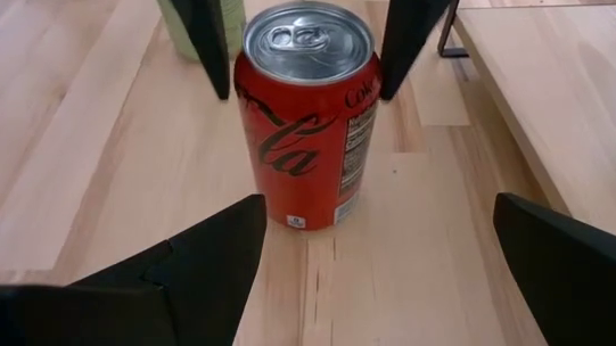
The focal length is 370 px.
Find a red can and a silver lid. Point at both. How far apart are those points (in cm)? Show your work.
Red can: at (305, 66), depth ≈ 14.3 cm
Silver lid: at (309, 40), depth ≈ 15.3 cm
Gap across the image ≈ 1.3 cm
Depth gap = 15.3 - 14.3 = 1.0 cm
Total distance = √(gap across the image² + depth gap²) = √(1.3² + 1.0²) = 1.6 cm
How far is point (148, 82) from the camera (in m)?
0.298
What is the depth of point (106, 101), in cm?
28.3
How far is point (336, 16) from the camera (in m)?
0.163
